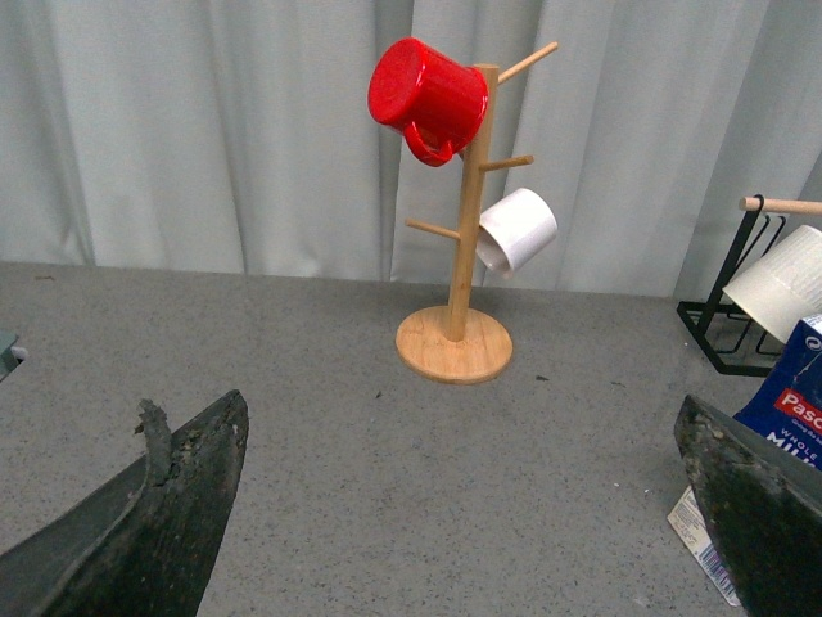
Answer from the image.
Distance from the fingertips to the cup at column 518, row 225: 41.7 cm.
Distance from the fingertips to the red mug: 32.2 cm.
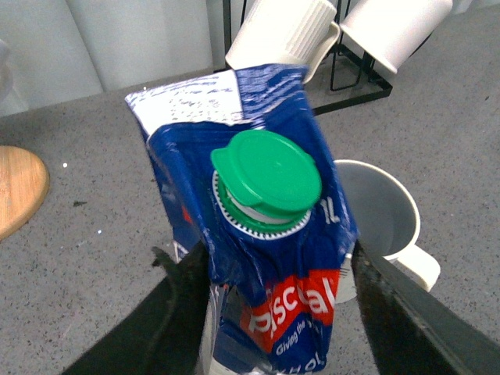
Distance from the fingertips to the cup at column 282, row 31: 25.5 cm.
